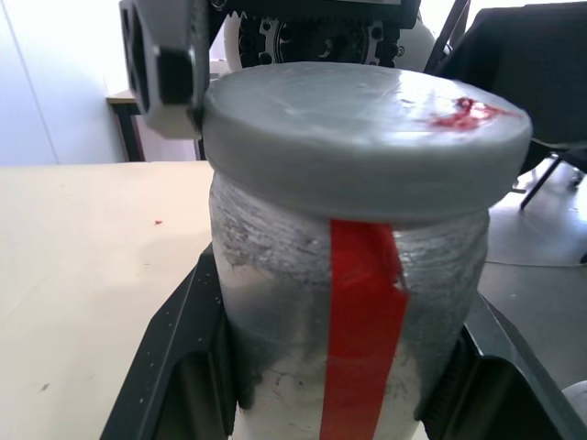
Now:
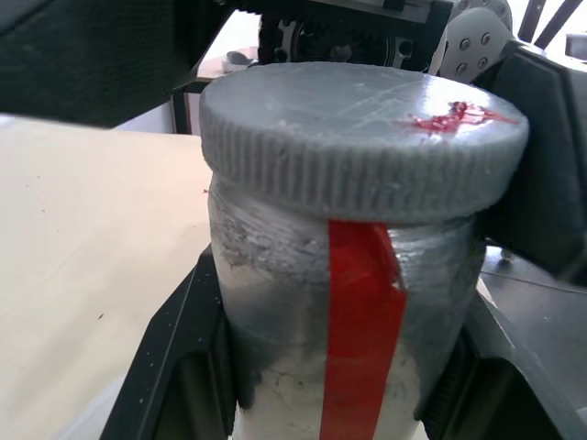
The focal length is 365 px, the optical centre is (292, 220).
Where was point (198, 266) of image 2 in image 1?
on the gripper
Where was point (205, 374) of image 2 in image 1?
on the gripper
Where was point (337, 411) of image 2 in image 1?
on the gripper
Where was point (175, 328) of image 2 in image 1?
on the gripper
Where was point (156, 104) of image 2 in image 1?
moved
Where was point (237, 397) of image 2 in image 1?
on the gripper
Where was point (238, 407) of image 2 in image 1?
on the gripper
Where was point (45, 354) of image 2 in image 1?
out of view
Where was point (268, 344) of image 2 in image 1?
on the gripper
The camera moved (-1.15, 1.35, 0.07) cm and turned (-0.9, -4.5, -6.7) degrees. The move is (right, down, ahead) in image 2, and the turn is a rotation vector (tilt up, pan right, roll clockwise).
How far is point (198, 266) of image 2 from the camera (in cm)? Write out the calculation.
Same point in image 1: it moves with the camera, so can't triangulate
Depth ≈ 7.5 cm
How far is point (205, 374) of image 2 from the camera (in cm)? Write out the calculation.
Same point in image 1: it moves with the camera, so can't triangulate
Depth ≈ 5.9 cm
